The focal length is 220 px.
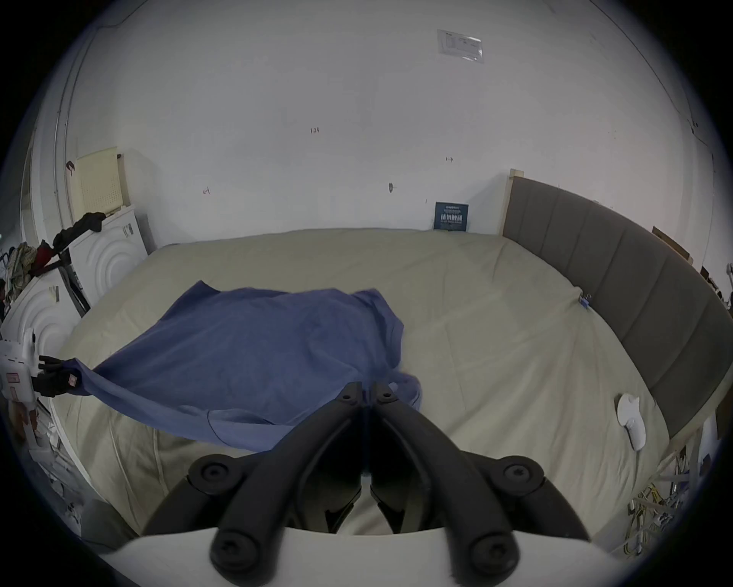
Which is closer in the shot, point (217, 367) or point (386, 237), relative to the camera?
point (217, 367)

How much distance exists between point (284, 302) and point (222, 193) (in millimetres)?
914

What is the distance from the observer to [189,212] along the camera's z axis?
0.93 metres

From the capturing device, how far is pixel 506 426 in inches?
9.37

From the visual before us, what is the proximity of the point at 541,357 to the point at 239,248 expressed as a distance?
1.05m

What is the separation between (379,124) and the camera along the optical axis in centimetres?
74.8

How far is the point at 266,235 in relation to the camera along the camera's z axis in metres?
0.92

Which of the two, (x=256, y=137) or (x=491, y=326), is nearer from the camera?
(x=491, y=326)

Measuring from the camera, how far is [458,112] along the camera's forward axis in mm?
688

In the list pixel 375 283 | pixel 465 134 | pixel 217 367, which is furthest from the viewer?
pixel 465 134

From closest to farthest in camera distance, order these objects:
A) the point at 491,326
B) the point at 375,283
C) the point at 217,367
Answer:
the point at 217,367 < the point at 491,326 < the point at 375,283

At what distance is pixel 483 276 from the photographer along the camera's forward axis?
0.56 meters

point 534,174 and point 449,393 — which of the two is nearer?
point 449,393

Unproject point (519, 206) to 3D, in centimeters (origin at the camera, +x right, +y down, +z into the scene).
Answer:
(66.9, -38.2, 74.8)

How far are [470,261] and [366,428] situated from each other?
2.183 feet

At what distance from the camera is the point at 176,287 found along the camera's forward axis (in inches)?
21.64

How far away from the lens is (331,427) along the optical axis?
2.70 inches

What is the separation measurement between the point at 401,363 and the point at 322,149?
3.027ft

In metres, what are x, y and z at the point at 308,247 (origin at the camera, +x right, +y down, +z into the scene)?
(-0.213, -0.171, 0.765)

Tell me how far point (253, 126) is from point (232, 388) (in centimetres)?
107.4

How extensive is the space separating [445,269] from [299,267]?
43.2cm

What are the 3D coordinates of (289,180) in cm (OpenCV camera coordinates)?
(-36.0, -53.1, 88.3)

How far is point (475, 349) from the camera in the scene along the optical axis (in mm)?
362
